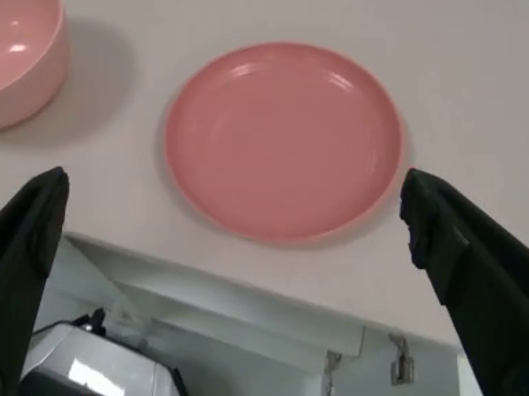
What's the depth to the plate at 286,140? 346 mm.
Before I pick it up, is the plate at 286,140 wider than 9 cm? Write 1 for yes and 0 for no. 1
